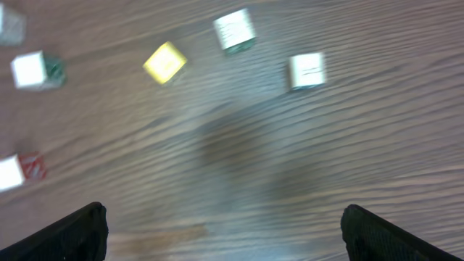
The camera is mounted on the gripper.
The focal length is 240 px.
Question: would 90 mm of forward travel leave the gripper short of the yellow cube at (167, 61)
Answer: yes

Question: Is the cream cube at (307, 64) within 40 mm of the gripper's line of approach?
Answer: no

Question: Compute the up-down displacement of the green-faced cube at (38, 68) from the gripper's pointing axis in the gripper's frame. Answer in millimeters.
Answer: up by 28

